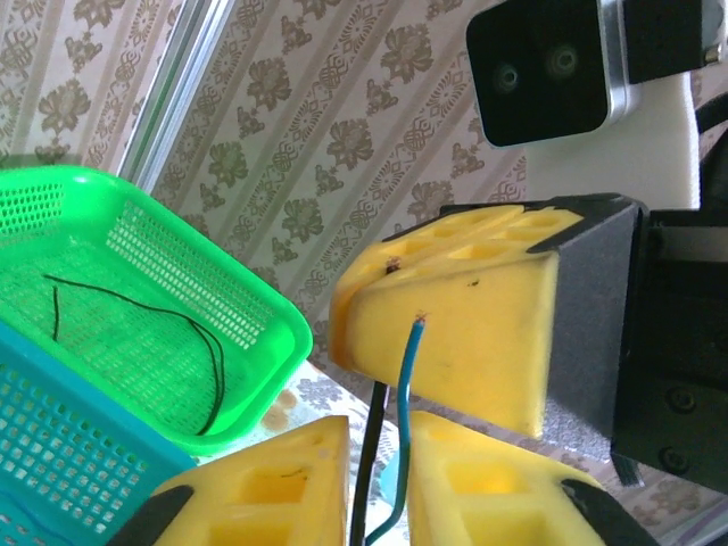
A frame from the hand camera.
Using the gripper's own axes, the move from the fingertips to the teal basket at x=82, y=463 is 21.7 cm to the left, 20.1 cm down and 16.4 cm forward.
